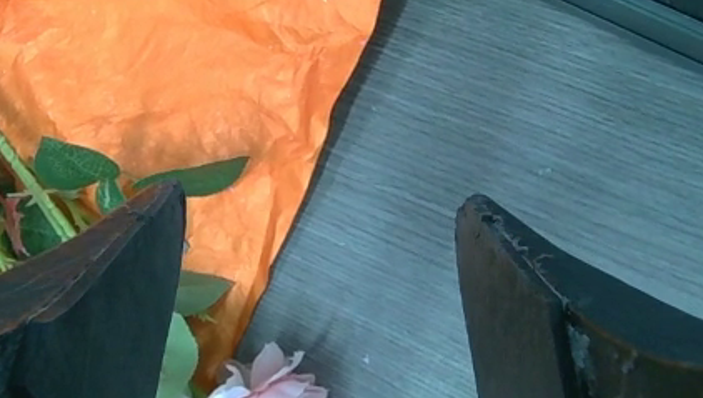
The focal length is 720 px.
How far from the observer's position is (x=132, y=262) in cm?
11.1

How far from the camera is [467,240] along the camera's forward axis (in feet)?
0.446

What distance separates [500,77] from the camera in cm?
28.4

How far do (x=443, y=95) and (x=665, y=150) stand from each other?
8.5 centimetres

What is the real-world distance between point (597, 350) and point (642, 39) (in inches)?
8.91

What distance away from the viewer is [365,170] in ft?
0.983

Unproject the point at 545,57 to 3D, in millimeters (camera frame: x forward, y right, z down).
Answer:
(279, 76, -56)

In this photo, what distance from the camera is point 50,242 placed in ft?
1.043

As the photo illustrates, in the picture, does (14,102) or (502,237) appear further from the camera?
(14,102)

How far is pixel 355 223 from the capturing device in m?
0.301

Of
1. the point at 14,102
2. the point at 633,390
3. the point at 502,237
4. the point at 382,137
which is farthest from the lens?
the point at 14,102

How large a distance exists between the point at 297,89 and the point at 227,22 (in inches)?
1.72

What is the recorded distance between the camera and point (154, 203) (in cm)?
13.0

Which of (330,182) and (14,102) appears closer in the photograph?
(330,182)

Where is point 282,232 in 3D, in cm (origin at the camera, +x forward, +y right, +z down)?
(30.6, -2.9, 1.3)

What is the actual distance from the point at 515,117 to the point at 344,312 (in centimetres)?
10.5

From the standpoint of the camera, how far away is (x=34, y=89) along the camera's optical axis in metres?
0.340

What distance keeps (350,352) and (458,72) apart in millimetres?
122

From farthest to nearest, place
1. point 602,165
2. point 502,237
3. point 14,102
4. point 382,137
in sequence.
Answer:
point 14,102 > point 382,137 > point 602,165 > point 502,237

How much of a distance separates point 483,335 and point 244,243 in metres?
0.199

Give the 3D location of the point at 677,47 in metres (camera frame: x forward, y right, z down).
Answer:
(0.238, 0.109, -0.051)

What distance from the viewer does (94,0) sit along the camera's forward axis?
1.074 feet

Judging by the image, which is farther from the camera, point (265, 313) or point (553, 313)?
point (265, 313)
